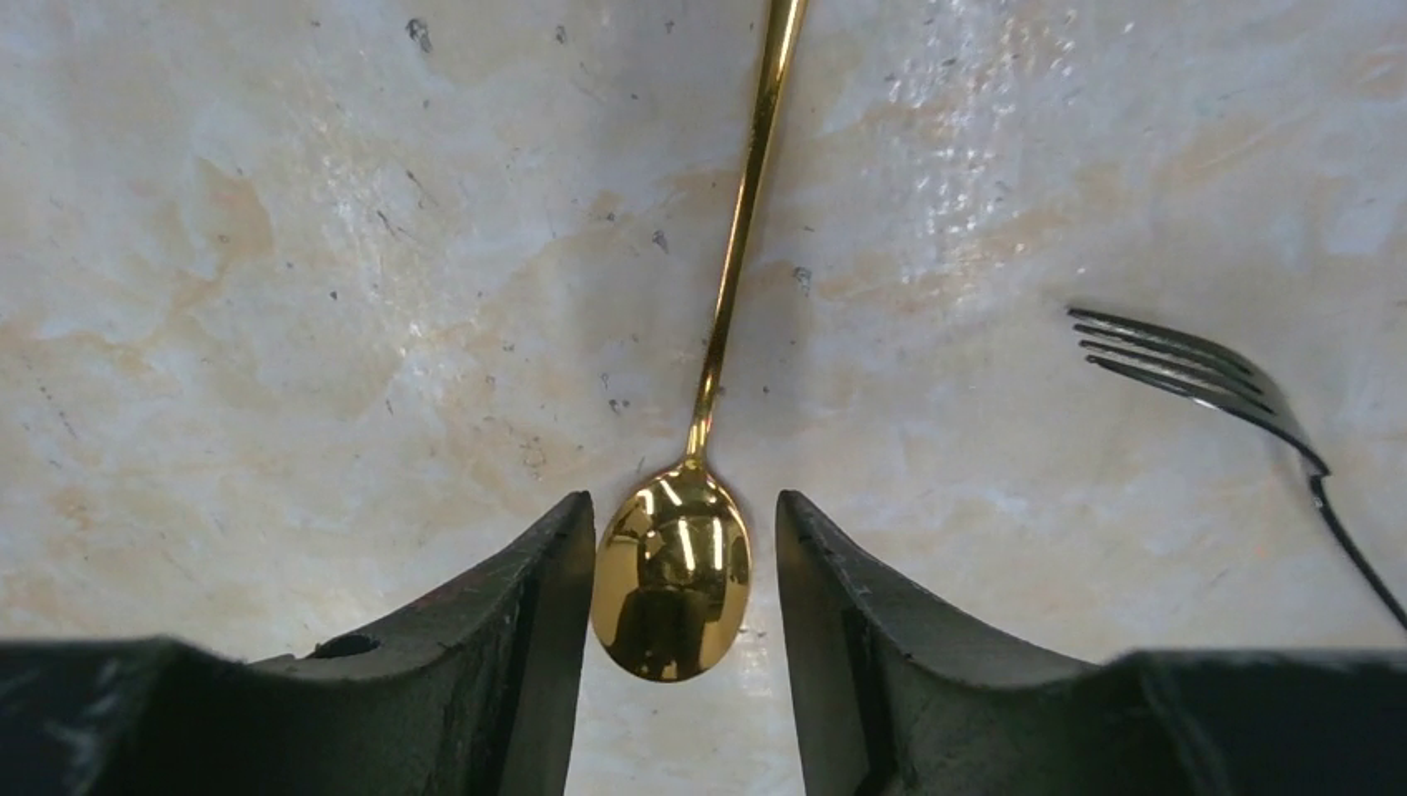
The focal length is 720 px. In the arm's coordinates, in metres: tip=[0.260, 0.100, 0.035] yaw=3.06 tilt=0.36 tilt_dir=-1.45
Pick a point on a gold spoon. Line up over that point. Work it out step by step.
Gold spoon: pixel (671, 554)
Where the gripper would land: (694, 437)
Offset right in the picture ≈ -0.004 m
Offset up in the picture ≈ -0.025 m
Picture right, in the arm's axes = (cos(yaw), sin(yaw)) = (cos(3.06), sin(3.06)) = (-0.997, 0.082)
Picture up, in the arm's axes = (-sin(yaw), cos(yaw)) = (-0.082, -0.997)
Move = offset right · picture right + offset up · picture up = -0.004 · (-0.997, 0.082) + (-0.025) · (-0.082, -0.997) = (0.006, 0.025) m
New position = tip + move = (0.260, 0.100) + (0.006, 0.025) = (0.266, 0.125) m
Length of the move = √(0.006² + 0.025²) = 0.026 m
Lined up before the move (within 0.02 m)? 0.026 ≥ 0.02, so no
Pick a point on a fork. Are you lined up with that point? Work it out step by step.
Fork: pixel (1180, 364)
Where the gripper would land: (694, 437)
Offset right in the picture ≈ 0.104 m
Offset up in the picture ≈ 0.025 m
Picture right, in the arm's axes = (cos(yaw), sin(yaw)) = (cos(3.06), sin(3.06)) = (-0.997, 0.082)
Picture up, in the arm's axes = (-sin(yaw), cos(yaw)) = (-0.082, -0.997)
Move = offset right · picture right + offset up · picture up = 0.104 · (-0.997, 0.082) + 0.025 · (-0.082, -0.997) = (-0.106, -0.016) m
New position = tip + move = (0.260, 0.100) + (-0.106, -0.016) = (0.154, 0.084) m
Length of the move = √((-0.106)² + (-0.016)²) = 0.107 m
Lined up (within 0.02 m)? 0.107 ≥ 0.02, so no
